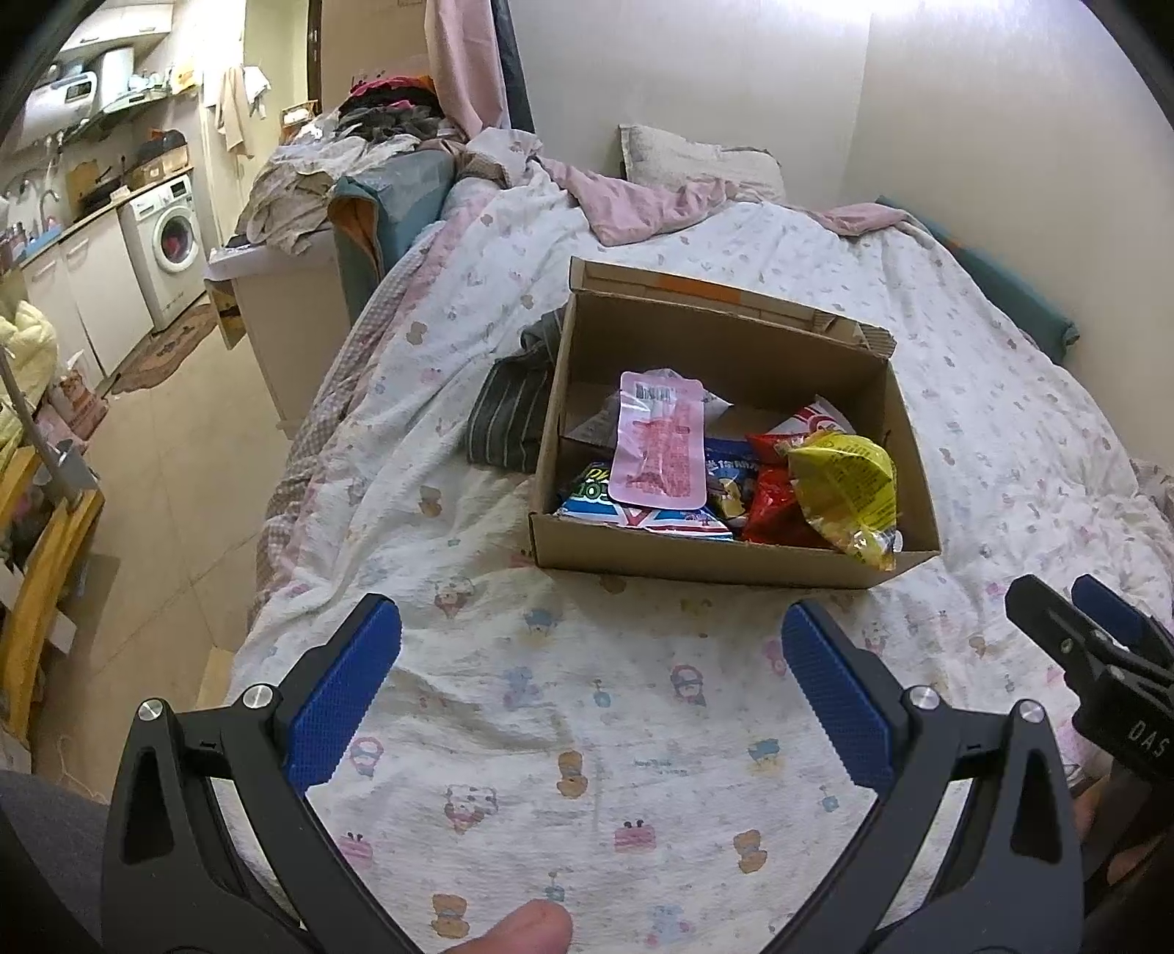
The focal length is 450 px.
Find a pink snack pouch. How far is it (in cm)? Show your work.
Position in the image: (658, 468)
Endpoints: (618, 437), (703, 447)
Span in pixels = sqrt((703 - 618)^2 + (447 - 437)^2) = 86 px
True span: about 5.6 cm
Distance from the camera = focal length * true span / span in pixels = 450 * 5.6 / 86 = 29.3 cm
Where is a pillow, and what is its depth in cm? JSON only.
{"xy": [658, 157], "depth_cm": 126.0}
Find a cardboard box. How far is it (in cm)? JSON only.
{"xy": [764, 352], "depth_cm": 34.9}
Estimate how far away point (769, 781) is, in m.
0.209
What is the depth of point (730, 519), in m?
0.301
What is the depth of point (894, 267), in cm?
84.8
